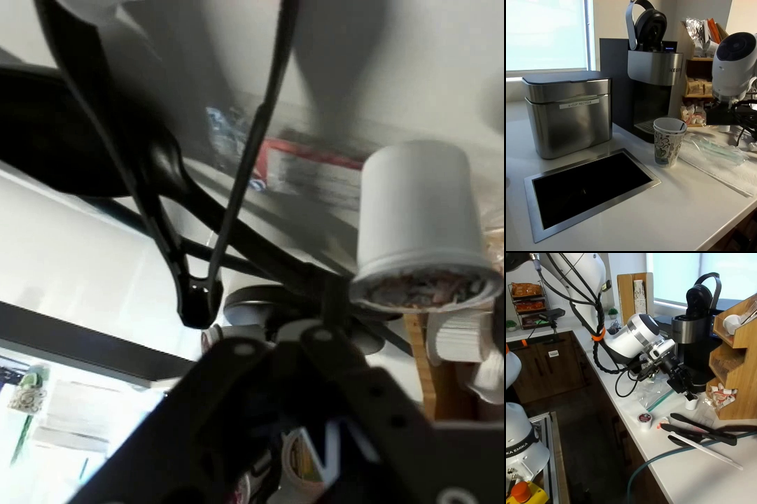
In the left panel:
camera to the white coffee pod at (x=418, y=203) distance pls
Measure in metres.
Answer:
Estimated at 0.160 m.
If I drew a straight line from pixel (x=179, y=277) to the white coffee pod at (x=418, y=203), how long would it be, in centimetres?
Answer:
Around 17.0 cm, point to point.
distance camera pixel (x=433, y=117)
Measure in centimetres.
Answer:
About 19.0 cm.
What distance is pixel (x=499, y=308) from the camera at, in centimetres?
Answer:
Roughly 15.3 cm from the viewpoint.
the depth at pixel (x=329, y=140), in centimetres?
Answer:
Close to 22.1 cm.
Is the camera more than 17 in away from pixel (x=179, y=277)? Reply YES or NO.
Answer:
NO
